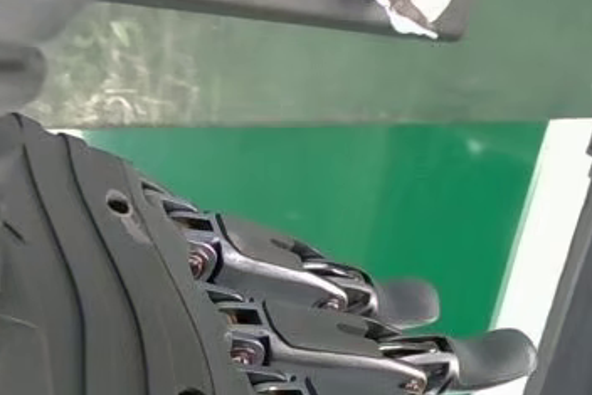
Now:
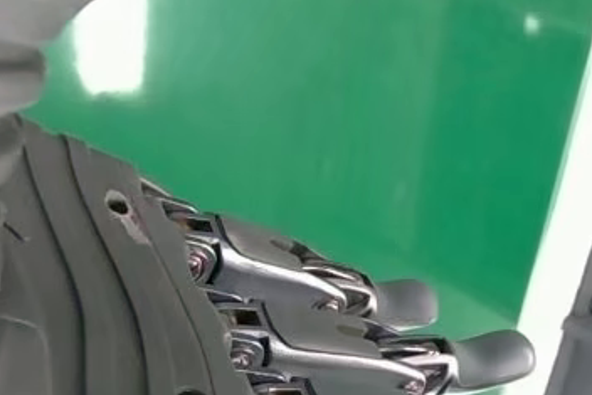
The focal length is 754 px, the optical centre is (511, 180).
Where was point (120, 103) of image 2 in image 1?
hidden
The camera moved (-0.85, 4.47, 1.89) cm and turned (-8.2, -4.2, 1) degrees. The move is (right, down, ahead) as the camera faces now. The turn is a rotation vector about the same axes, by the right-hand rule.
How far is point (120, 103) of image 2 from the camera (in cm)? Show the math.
In image 1: hidden, so can't triangulate
Estimated depth ≈ 33.8 cm
